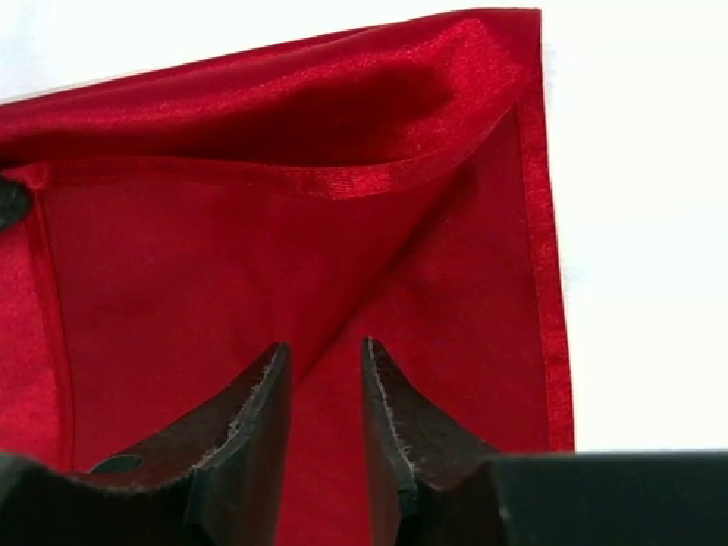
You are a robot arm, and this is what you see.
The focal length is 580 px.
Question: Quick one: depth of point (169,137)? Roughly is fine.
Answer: I'd say 20 cm.

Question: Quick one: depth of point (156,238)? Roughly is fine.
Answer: I'd say 21 cm.

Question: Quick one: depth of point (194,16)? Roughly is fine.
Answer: I'd say 19 cm.

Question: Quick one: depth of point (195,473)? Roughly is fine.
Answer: I'd say 7 cm.

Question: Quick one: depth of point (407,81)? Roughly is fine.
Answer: I'd say 16 cm.

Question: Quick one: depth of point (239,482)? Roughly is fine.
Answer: I'd say 8 cm.

